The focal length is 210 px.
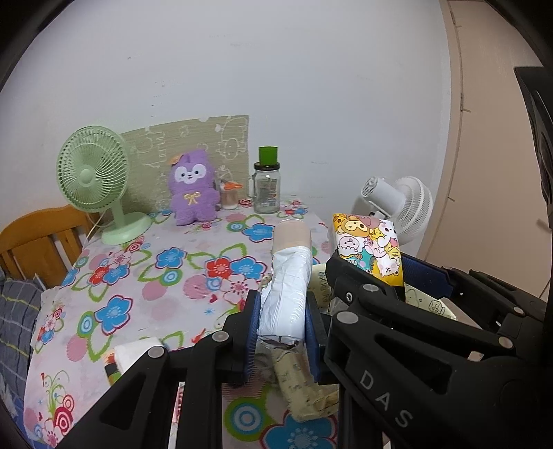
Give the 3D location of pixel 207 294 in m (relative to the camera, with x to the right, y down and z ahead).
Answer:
(-0.122, 0.091, 0.340)

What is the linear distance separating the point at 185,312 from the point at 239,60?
0.686m

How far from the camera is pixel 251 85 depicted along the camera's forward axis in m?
0.524

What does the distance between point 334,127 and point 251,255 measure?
1.839 feet

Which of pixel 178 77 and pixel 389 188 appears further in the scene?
pixel 389 188

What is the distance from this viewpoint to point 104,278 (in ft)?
1.138

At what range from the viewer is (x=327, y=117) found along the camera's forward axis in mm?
645

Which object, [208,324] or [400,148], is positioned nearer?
[208,324]

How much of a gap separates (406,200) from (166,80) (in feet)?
2.965

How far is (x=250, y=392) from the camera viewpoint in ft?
0.671

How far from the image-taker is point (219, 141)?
1.948 ft

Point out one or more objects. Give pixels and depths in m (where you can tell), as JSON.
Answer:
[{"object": "green lid", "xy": [268, 155], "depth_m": 0.532}, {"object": "small cup", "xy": [230, 197], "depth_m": 0.614}, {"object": "purple plush toy", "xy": [194, 188], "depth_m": 0.529}, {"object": "flowered table", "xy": [156, 276], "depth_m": 0.369}, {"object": "long soft roll", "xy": [287, 287], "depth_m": 0.114}, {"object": "green desk fan", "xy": [95, 180]}]

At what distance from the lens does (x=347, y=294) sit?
100mm

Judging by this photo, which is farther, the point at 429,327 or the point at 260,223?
the point at 260,223

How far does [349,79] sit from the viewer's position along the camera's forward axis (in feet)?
1.900

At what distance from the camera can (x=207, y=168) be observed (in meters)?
0.562

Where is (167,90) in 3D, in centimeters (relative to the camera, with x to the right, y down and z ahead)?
(-33.3, -45.1, 44.9)

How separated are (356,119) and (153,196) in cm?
77.7
